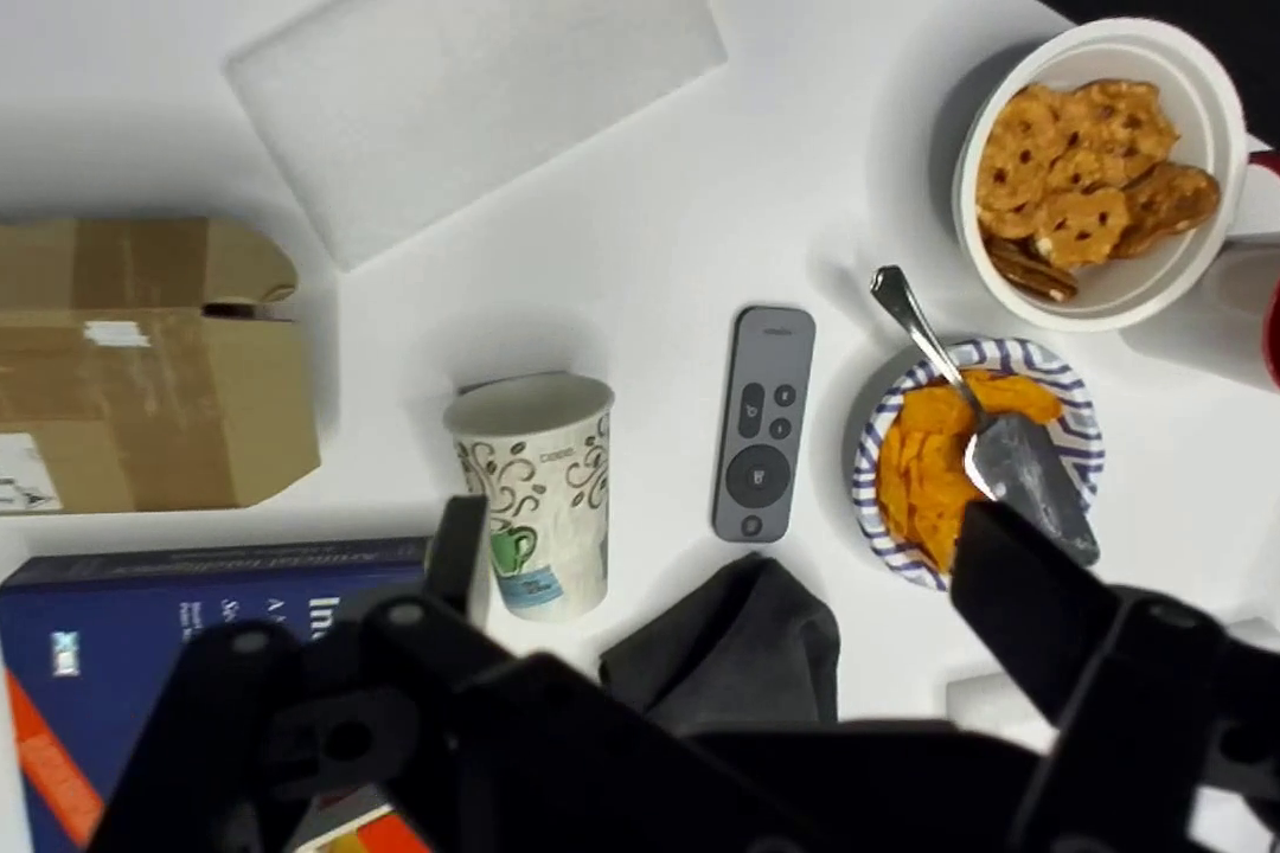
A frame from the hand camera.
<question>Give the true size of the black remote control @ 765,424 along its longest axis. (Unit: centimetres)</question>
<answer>14.0</answer>
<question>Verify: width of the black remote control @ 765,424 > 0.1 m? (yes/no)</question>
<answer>No</answer>
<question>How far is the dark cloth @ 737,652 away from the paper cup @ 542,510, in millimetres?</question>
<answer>156</answer>
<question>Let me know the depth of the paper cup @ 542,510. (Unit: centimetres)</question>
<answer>42.8</answer>
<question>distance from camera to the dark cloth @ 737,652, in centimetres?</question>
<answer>49.5</answer>
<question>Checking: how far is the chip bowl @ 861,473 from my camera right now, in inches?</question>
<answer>19.3</answer>
